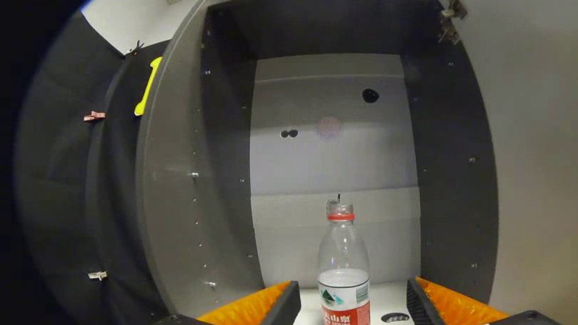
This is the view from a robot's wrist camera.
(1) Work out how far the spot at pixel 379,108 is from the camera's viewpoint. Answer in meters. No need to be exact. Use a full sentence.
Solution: The z-distance from the camera to the spot at pixel 379,108 is 0.50 metres.
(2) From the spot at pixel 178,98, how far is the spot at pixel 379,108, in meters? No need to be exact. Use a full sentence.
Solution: Going straight from the spot at pixel 178,98 to the spot at pixel 379,108 covers 0.43 metres.
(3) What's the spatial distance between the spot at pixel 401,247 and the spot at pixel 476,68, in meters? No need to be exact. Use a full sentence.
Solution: The 3D distance between the spot at pixel 401,247 and the spot at pixel 476,68 comes to 0.43 metres.
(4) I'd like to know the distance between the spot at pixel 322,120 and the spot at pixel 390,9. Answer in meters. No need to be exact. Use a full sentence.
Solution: The direct distance between the spot at pixel 322,120 and the spot at pixel 390,9 works out to 0.31 metres.
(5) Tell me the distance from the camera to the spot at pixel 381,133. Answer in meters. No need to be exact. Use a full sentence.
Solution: From the lens, the spot at pixel 381,133 is about 0.49 metres away.
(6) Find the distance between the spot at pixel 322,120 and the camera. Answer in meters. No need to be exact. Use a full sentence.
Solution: Looking through the camera, the spot at pixel 322,120 is about 0.51 metres away.
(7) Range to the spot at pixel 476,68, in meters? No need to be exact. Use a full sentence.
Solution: The distance from the camera to the spot at pixel 476,68 comes out to 0.19 metres.
